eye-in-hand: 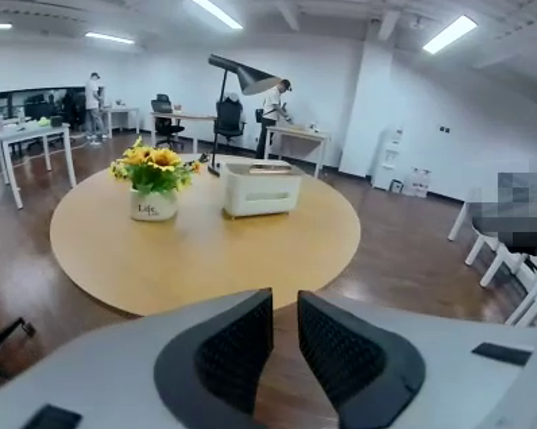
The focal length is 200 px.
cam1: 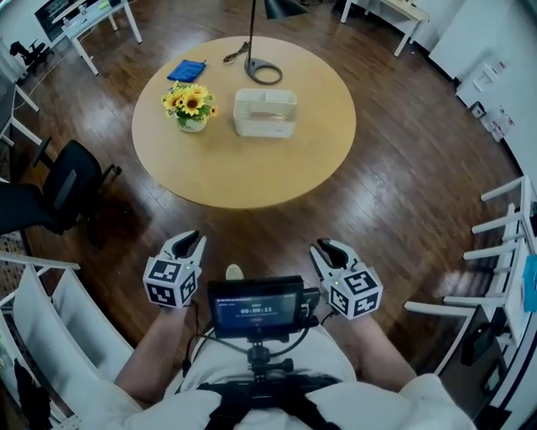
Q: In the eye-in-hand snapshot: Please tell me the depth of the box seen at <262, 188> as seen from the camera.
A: 0.49 metres
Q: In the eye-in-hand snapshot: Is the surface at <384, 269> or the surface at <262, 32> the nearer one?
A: the surface at <384, 269>
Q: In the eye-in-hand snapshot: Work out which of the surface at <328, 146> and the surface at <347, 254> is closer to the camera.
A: the surface at <347, 254>
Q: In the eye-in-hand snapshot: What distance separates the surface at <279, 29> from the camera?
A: 3.07 metres
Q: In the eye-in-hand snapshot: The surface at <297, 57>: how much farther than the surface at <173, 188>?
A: 2.79 metres
